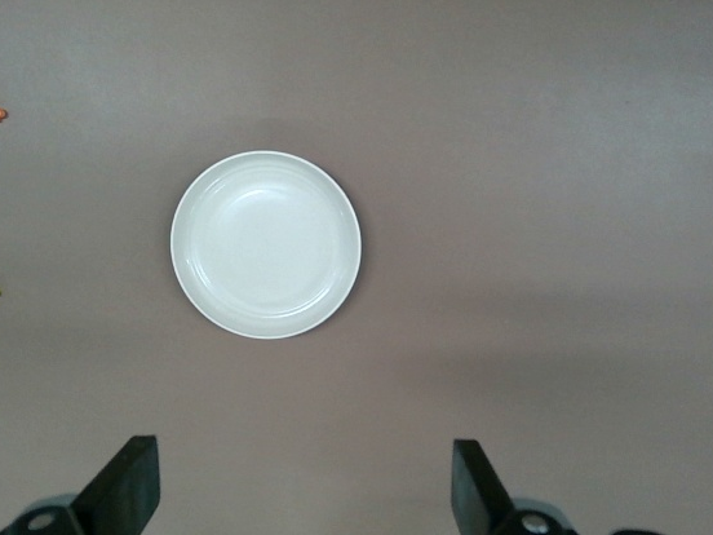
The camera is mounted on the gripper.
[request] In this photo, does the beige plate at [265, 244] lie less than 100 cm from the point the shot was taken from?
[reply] Yes
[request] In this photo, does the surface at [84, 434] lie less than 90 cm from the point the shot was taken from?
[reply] Yes
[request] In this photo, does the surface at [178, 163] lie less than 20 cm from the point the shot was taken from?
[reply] No
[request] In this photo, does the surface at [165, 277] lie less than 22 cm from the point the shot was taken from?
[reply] No
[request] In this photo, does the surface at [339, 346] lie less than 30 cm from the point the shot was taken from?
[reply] No
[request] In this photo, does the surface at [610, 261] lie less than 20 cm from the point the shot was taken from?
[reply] No
